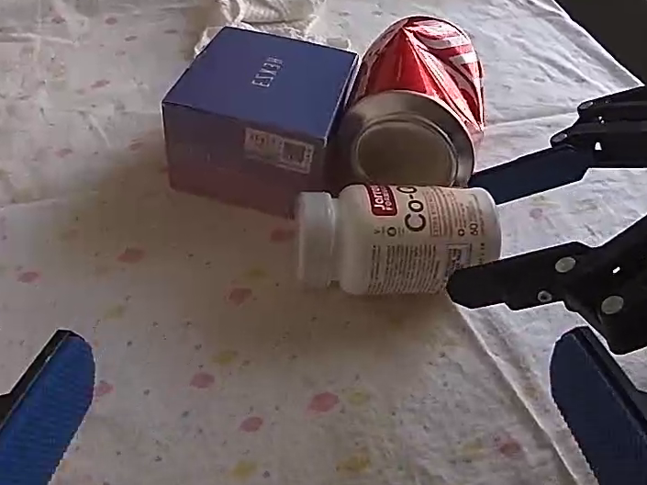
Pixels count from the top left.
Question: Hey, how wide's the bottle at (373,238)?
A. 264mm
B. 79mm
C. 144mm
D. 43mm
Answer: D

Question: Let me know the length of the bottle at (373,238).
A. 172mm
B. 83mm
Answer: B

Question: distance from camera to the bottle at (373,238)?
A. 345mm
B. 137mm
C. 217mm
D. 547mm
Answer: C

